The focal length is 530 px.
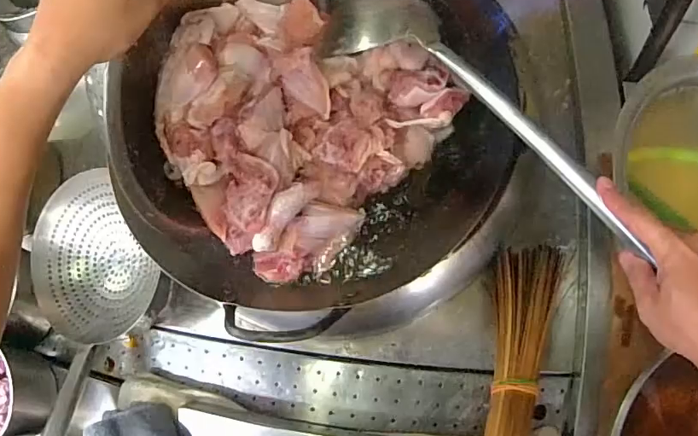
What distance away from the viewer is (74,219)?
69.3cm

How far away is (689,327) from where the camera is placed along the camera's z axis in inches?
12.09

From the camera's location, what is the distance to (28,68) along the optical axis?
25.0 centimetres

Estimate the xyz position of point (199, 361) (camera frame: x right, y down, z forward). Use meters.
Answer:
(-0.195, 0.196, 0.671)

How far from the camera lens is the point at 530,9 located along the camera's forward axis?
71.2 cm

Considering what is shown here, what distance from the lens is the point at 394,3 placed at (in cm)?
48.8

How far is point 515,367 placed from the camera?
53.4 cm

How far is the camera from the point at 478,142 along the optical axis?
52.7 cm

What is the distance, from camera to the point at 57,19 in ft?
0.844

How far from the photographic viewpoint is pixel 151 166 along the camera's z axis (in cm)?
53.4

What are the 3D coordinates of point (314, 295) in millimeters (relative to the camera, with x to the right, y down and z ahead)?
(-32, 75, 505)

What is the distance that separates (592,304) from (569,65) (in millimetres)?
339

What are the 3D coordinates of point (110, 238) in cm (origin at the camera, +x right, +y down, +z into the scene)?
(-34.4, 3.5, 71.0)
